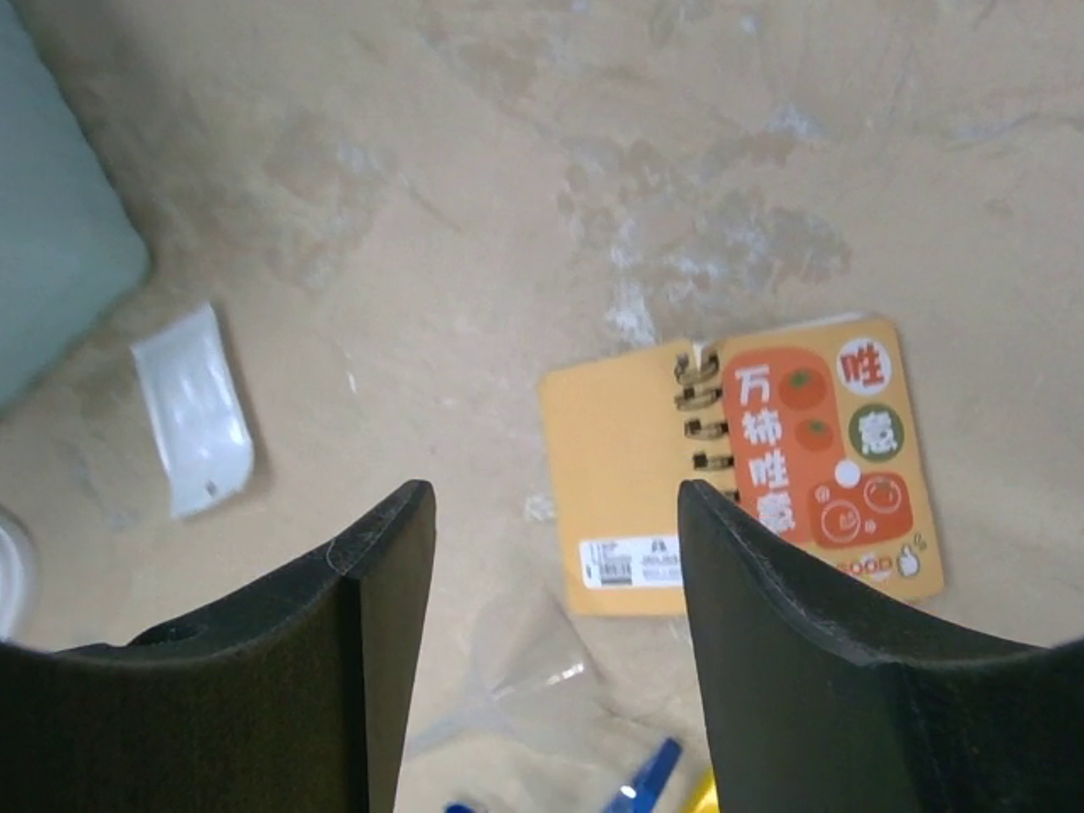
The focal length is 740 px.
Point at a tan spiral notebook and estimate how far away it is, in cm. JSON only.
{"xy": [766, 414], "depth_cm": 27.0}
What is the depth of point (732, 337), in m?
0.27
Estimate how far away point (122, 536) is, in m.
0.39
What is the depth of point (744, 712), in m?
0.10
